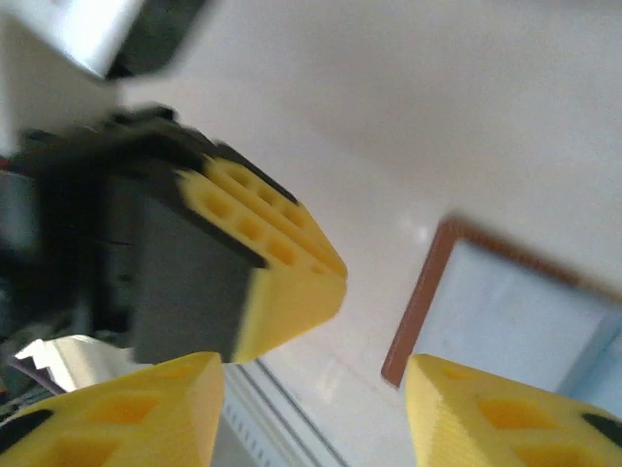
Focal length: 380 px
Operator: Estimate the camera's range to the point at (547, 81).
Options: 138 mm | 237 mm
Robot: 138 mm
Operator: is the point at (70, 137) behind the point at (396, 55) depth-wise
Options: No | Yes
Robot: No
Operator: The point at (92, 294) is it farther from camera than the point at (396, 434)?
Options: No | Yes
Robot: No
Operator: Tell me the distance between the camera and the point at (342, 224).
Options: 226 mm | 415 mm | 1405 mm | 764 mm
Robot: 226 mm
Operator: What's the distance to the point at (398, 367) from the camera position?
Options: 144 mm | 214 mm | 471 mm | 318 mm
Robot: 214 mm
